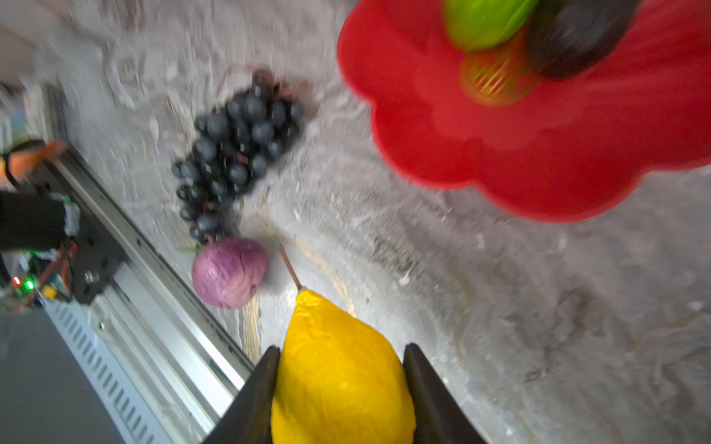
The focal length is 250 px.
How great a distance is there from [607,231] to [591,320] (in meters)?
0.06

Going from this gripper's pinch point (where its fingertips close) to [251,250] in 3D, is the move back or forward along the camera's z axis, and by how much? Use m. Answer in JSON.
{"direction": "forward", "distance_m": 0.120}

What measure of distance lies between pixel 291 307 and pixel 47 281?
0.29 metres

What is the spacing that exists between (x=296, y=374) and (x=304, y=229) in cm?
16.4

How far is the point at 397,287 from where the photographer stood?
0.21m

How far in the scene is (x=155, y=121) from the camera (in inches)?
11.77

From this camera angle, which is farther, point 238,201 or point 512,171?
point 238,201

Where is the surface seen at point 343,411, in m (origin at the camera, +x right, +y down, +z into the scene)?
(0.001, 0.049, 0.067)

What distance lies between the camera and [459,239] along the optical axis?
20.1 centimetres

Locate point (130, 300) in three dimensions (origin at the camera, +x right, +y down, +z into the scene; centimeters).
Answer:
(-22.8, 8.5, 27.2)

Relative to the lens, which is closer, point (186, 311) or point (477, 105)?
point (477, 105)

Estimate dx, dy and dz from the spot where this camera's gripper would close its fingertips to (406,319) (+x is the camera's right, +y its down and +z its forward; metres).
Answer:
(0.056, 0.028, 0.108)

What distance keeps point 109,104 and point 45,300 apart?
238mm

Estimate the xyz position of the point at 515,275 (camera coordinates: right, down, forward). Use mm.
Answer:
(134, 42, 188)

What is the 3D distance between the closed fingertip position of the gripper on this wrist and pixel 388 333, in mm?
124

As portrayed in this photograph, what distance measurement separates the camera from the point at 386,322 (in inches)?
8.11

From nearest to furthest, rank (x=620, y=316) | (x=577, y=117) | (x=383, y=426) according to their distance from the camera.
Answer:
(x=383, y=426) < (x=620, y=316) < (x=577, y=117)

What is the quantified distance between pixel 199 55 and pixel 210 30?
3.1 cm

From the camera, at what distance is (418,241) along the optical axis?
20.8 centimetres

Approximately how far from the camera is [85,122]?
0.33 meters

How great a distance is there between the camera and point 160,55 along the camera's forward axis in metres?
0.31

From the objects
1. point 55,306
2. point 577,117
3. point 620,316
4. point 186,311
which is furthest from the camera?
point 55,306

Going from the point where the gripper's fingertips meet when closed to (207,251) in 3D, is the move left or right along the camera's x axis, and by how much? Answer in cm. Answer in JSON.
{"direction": "left", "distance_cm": 10.5}

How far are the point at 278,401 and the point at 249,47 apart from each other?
1.052 ft

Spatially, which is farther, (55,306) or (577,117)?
(55,306)

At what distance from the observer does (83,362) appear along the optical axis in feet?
0.89

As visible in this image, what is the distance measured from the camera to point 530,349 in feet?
0.59
